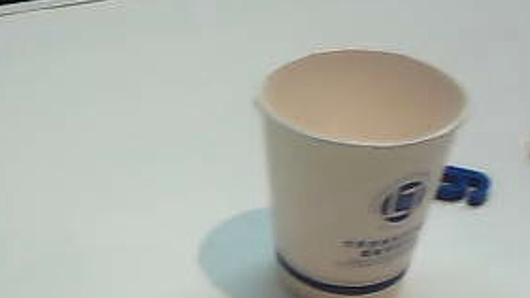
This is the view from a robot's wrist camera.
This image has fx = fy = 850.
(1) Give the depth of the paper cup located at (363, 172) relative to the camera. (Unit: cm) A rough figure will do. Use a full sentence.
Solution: Along the camera's viewing axis, the paper cup located at (363, 172) is 29 centimetres out.
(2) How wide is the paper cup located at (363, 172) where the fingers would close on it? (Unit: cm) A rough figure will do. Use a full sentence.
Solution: The true width of the paper cup located at (363, 172) is 6 centimetres.
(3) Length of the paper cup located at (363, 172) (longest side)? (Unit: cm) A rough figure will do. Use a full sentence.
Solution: Tip to tip, the paper cup located at (363, 172) measures about 10 centimetres.
